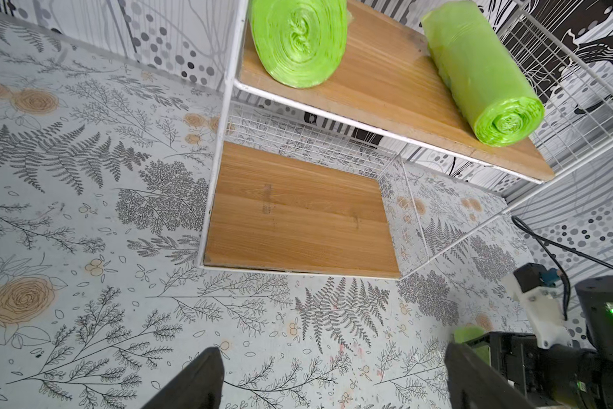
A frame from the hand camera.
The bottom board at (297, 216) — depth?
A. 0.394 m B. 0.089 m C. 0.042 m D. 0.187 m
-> A.
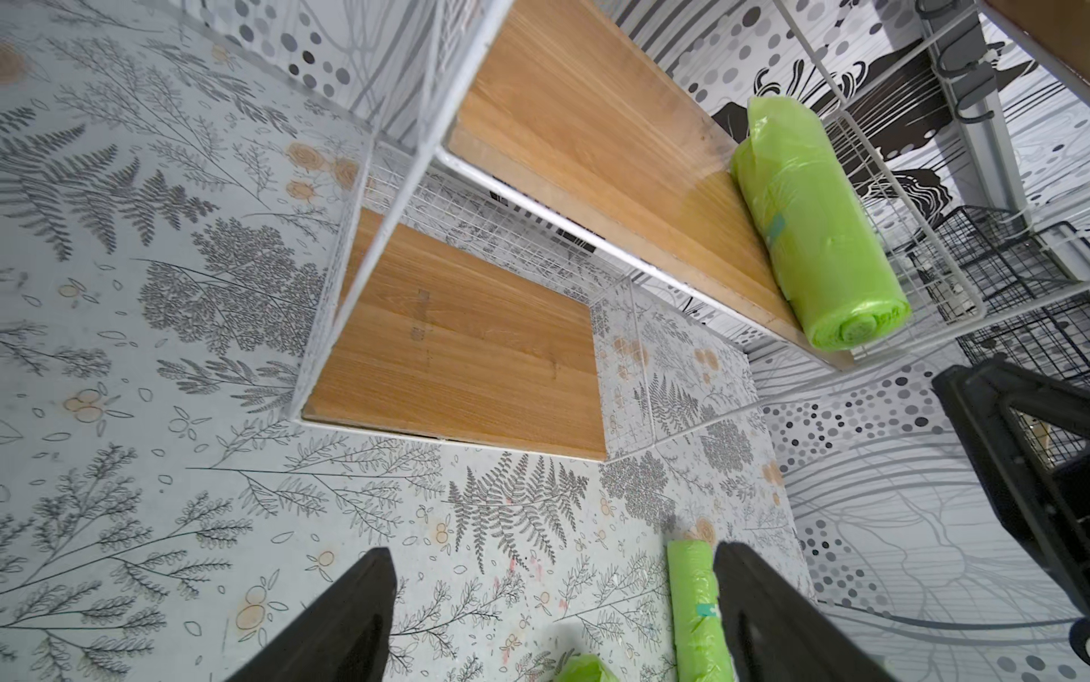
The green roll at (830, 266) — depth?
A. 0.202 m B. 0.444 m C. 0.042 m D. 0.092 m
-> A.
